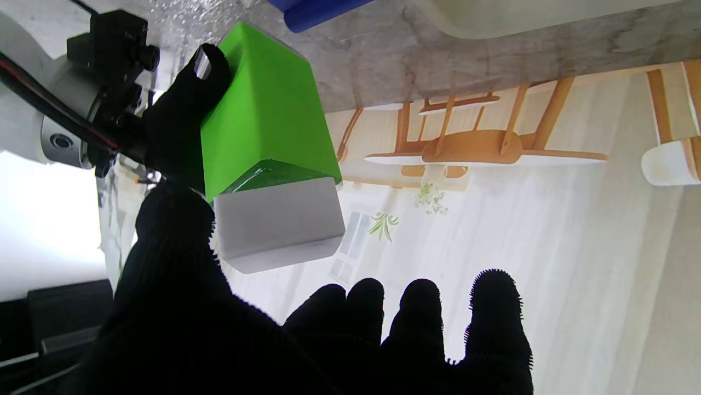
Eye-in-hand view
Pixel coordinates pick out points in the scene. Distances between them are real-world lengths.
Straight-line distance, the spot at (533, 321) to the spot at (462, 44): 0.33 metres.
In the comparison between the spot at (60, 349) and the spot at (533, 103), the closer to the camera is the spot at (533, 103).
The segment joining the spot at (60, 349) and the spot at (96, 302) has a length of 0.66 metres.
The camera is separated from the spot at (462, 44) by 0.35 metres.
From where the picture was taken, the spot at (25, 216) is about 2.90 metres away.
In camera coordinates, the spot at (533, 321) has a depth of 0.34 metres.
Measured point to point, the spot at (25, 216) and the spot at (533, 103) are 4.22 metres apart.
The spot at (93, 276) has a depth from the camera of 3.75 metres.
